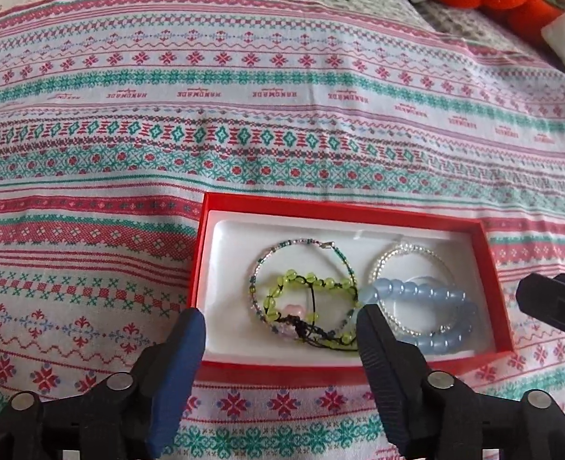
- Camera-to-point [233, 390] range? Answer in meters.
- about 0.182 metres
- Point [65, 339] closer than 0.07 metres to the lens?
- no
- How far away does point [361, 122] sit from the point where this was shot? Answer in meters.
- about 0.296 metres
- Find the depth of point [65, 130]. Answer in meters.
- about 0.228 metres
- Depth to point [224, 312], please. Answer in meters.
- about 0.174 metres
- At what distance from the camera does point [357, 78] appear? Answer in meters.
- about 0.314 metres
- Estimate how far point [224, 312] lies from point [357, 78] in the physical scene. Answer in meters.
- about 0.262 metres
